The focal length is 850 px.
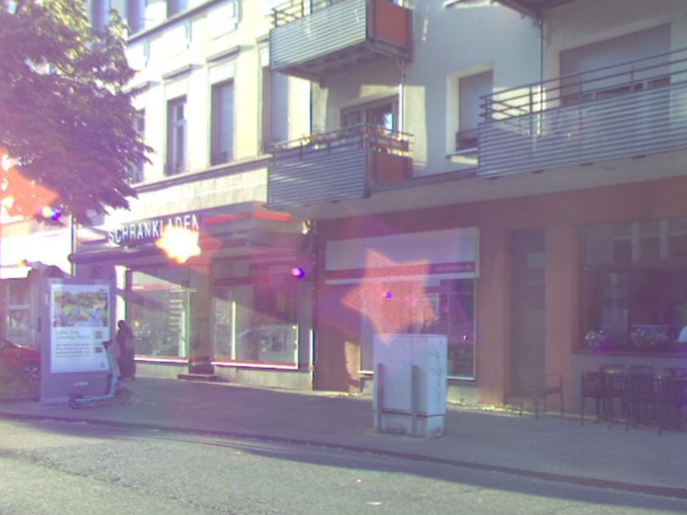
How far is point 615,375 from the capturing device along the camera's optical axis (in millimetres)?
12207

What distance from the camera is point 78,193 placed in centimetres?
1985

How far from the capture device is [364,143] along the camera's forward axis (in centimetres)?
1631

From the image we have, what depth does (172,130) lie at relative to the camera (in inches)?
988

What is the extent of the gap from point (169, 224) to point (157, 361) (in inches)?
187

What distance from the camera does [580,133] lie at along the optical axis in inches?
479

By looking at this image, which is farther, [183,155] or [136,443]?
[183,155]

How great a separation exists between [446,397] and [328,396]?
6.57m

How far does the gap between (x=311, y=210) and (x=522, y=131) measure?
6306 mm

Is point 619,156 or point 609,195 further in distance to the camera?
point 609,195

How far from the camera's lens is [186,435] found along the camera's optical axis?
13.4 m

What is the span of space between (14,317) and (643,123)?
2705 centimetres

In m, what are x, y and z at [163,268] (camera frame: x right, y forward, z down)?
(-4.88, 24.64, 0.32)

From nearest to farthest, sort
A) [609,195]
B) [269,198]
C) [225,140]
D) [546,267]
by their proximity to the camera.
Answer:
[609,195], [546,267], [269,198], [225,140]

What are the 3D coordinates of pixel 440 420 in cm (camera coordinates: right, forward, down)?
(133, 1149, 216)

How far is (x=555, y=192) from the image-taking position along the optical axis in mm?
14184

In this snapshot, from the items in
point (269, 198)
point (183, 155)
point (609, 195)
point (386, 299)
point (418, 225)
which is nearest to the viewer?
point (609, 195)

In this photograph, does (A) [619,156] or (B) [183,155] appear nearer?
(A) [619,156]

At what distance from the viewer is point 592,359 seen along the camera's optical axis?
44.1 feet

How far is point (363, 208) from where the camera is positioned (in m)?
17.0

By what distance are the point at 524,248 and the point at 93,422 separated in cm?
794

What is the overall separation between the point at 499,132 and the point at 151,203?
46.8ft

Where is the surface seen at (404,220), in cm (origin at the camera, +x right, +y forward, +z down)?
(125, 1708, -72)
